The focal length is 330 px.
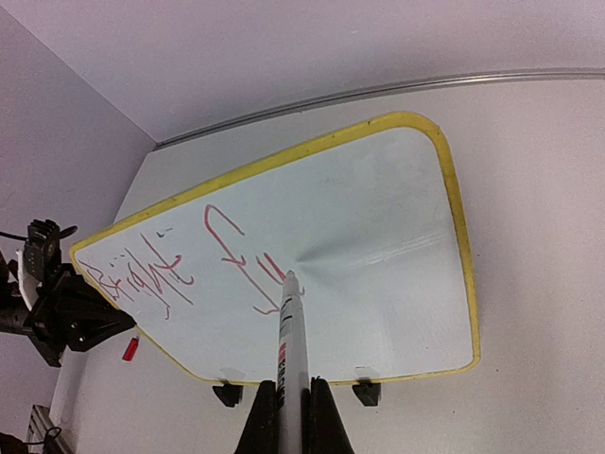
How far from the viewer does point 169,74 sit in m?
0.561

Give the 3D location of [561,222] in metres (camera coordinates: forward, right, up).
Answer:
(0.243, 0.256, 0.004)

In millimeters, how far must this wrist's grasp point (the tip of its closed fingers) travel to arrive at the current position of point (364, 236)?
88

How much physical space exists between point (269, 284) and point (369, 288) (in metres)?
0.061

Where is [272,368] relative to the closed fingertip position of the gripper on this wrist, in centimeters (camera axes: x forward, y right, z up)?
(18.1, -2.3, -7.6)

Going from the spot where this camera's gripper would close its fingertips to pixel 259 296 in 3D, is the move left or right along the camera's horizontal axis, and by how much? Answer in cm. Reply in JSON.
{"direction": "left", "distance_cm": 2.6}

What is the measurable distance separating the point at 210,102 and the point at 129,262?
1.615 ft

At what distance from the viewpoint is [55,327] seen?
0.247m

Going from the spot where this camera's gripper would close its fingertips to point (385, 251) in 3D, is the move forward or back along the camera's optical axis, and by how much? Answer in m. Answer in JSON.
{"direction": "forward", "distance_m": 0.070}

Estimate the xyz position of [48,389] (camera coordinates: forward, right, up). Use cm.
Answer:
(54.1, -57.5, -37.7)

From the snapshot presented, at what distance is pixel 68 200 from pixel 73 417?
468mm

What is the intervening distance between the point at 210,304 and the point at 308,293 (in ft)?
0.258

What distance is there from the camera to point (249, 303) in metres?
0.216

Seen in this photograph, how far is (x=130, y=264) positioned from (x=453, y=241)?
0.216 m

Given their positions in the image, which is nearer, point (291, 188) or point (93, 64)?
point (291, 188)

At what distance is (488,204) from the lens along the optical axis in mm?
293

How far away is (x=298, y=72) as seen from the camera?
1.640 feet

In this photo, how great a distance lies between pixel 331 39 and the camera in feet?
1.386

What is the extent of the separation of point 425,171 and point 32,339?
349 mm

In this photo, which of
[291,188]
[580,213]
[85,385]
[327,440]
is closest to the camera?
[327,440]

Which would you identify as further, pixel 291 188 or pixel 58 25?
pixel 58 25

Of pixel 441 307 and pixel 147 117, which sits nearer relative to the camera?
pixel 441 307

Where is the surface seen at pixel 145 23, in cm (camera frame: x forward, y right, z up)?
(44.9, -26.2, 35.5)

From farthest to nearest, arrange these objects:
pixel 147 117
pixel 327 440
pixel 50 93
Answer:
pixel 147 117, pixel 50 93, pixel 327 440

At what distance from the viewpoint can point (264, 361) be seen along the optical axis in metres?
0.271

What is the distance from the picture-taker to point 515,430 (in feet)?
0.615

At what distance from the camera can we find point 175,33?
0.465 metres
